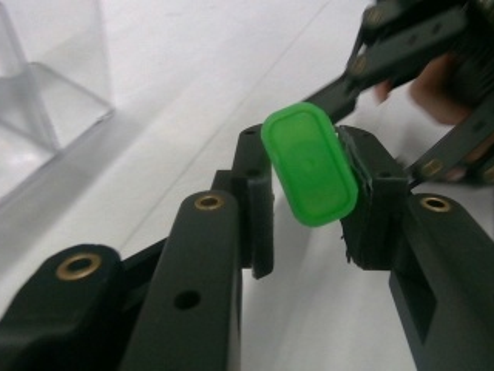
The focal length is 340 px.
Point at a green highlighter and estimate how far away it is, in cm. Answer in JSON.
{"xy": [300, 139], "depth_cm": 8.5}
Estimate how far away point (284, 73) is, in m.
0.26
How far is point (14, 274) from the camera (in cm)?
13.6
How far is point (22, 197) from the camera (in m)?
0.15
